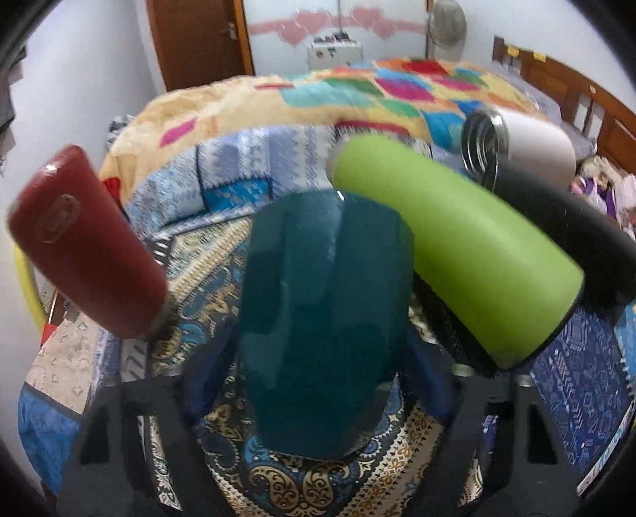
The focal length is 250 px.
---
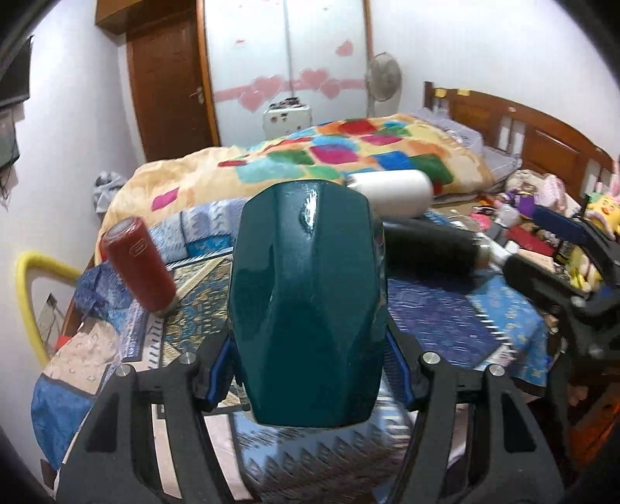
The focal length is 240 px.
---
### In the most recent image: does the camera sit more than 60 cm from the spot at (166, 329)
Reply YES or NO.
NO.

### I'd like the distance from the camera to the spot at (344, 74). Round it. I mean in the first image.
55 cm.

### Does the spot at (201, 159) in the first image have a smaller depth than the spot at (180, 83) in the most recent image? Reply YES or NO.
YES.

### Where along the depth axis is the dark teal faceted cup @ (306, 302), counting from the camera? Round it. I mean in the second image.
7 cm.

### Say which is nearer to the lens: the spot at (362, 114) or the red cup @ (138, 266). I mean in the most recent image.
The red cup @ (138, 266).

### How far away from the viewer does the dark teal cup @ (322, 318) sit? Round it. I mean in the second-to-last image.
7 cm.

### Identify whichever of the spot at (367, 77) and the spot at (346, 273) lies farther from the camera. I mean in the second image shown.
The spot at (367, 77).

